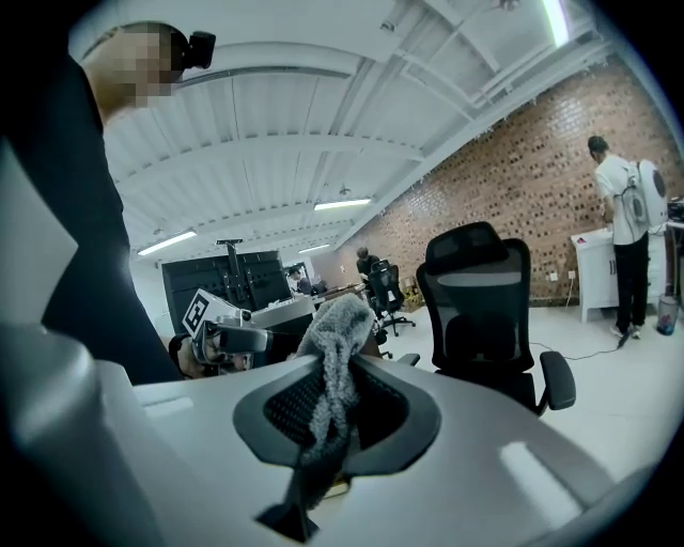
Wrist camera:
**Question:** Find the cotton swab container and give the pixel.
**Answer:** Not found

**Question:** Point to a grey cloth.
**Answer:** x=333, y=343

